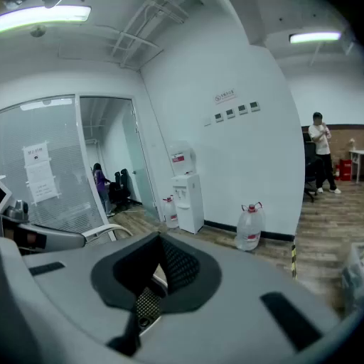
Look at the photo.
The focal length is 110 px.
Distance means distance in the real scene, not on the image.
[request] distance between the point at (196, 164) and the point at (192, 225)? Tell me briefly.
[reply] Straight line: 0.8 meters.
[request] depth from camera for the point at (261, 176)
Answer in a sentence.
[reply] The camera is 1.0 meters from the point at (261, 176).
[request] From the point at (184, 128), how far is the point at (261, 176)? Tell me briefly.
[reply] 1.1 meters or so.
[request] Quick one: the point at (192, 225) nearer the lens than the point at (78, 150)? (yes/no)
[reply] no
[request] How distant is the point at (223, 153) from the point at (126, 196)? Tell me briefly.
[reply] 2.9 meters or so.
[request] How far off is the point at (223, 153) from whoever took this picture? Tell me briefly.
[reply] 1.2 meters from the camera.
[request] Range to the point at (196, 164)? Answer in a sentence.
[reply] It's 1.4 meters away.
